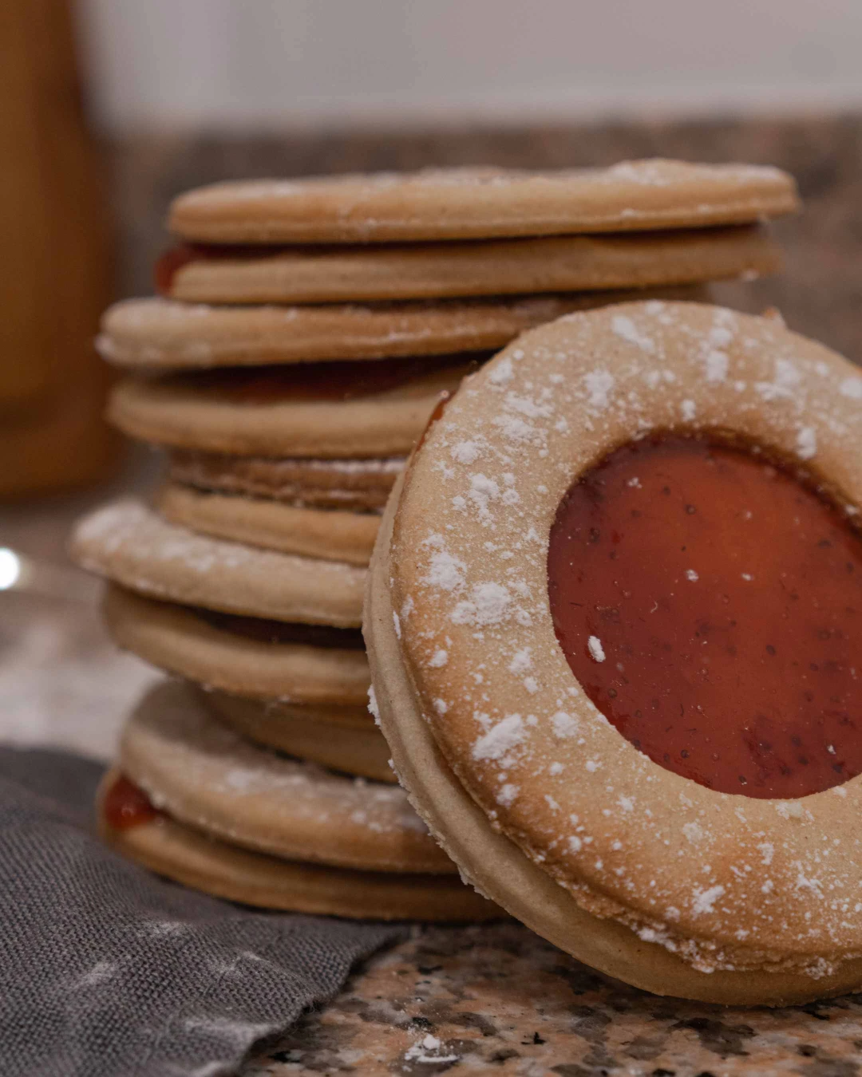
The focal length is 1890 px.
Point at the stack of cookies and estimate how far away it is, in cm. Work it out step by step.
Pixel: (317, 473)
Opposite edges: (156, 866), (484, 171)
Size in the image = √((484 − 156)² + (866 − 171)²) = 769 px
Real size ≈ 8.7 cm
Distance from the camera = focal length × real size ÷ size in the image = 1890 × 8.7 ÷ 769 = 21.4 cm
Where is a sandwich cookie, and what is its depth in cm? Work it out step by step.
Pixel: (479, 203)
Opposite edges: (172, 215), (793, 190)
Size in the image = √((793 − 172)² + (215 − 190)²) = 622 px
Real size ≈ 6.7 cm
Distance from the camera = focal length × real size ÷ size in the image = 1890 × 6.7 ÷ 622 = 20.4 cm
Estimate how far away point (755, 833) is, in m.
0.18
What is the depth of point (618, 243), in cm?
20.8
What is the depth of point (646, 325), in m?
0.20
